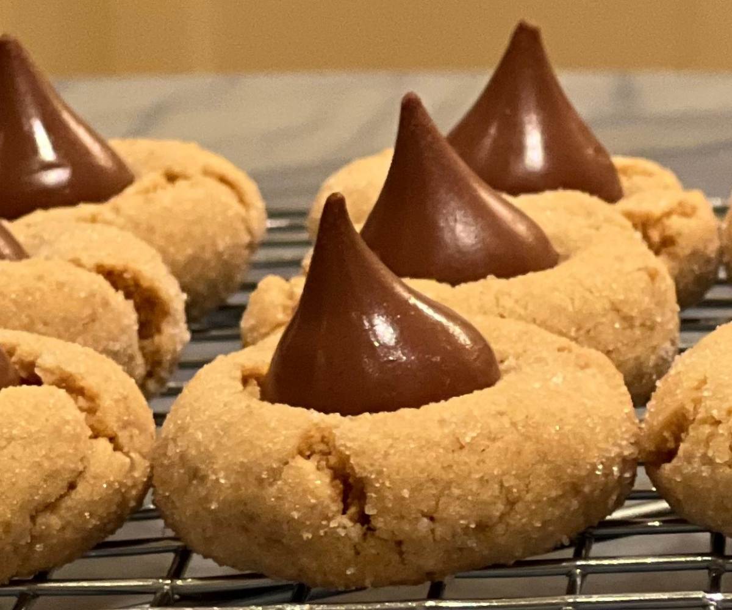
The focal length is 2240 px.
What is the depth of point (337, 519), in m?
0.212
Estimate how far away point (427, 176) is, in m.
0.253
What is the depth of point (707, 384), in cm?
22.1
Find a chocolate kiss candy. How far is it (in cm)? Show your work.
Pixel: (370, 336)
Endpoints: (300, 301), (487, 387)
Size in pixels = sqrt((487 - 300)^2 + (387 - 301)^2) = 206 px
Real size ≈ 2.0 cm
Depth = focal length * real size / size in pixels = 2240 * 2.0 / 206 = 21.7 cm
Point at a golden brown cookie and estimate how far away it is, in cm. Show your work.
Pixel: (398, 467)
Endpoints: (157, 493), (632, 441)
Size in pixels = sqrt((632 - 157)^2 + (493 - 441)^2) = 478 px
Real size ≈ 4.6 cm
Depth = focal length * real size / size in pixels = 2240 * 4.6 / 478 = 21.6 cm
